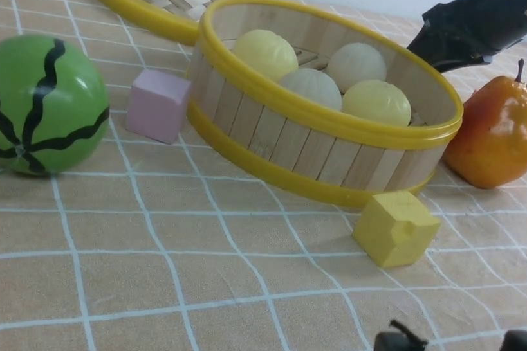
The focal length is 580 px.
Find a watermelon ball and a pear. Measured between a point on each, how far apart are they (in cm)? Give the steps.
Watermelon ball: pixel (35, 103), depth ≈ 28.5 cm
Pear: pixel (497, 119), depth ≈ 46.9 cm
Offset across the image ≈ 31.2 cm
Depth offset = 46.9 - 28.5 = 18.4 cm
Straight-line distance = √(offset across the image² + depth offset²) = √(31.2² + 18.4²) = 36.2 cm
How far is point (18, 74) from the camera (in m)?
0.283
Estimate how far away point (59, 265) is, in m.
0.286
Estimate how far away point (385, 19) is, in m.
0.849
